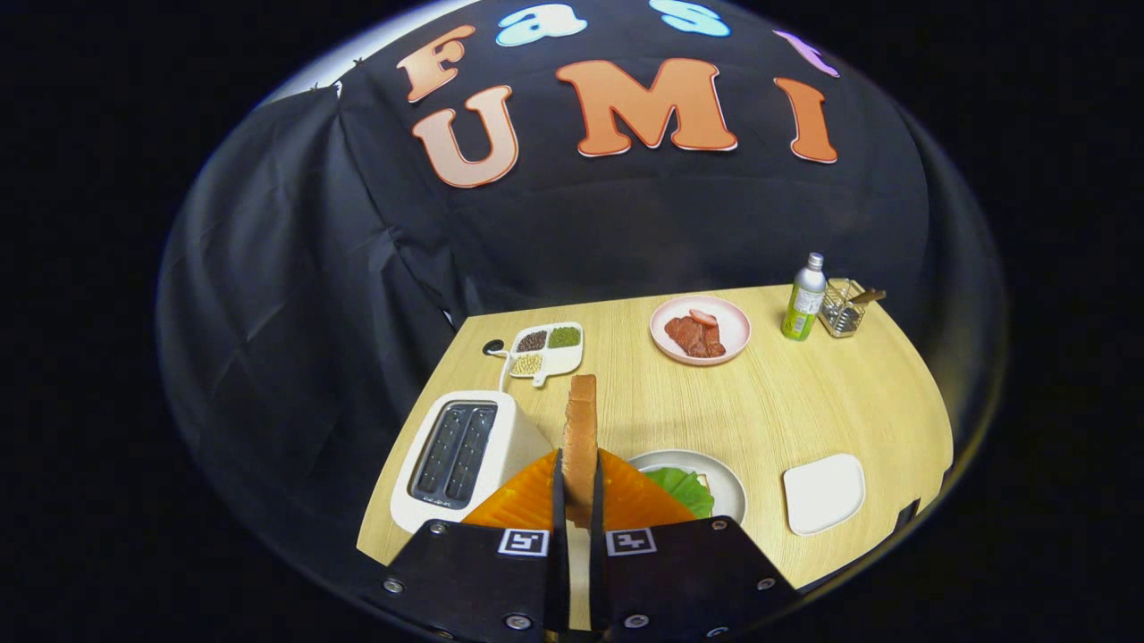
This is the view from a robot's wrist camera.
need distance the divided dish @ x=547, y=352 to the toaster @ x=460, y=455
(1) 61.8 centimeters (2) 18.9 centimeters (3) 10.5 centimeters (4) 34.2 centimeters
4
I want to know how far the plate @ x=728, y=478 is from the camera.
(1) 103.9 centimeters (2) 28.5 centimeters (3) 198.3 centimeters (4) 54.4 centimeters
2
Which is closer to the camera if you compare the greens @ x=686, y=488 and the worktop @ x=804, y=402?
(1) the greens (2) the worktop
1
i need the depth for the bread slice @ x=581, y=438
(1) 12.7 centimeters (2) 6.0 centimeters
1
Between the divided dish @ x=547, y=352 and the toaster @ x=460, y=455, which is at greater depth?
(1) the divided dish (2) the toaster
1
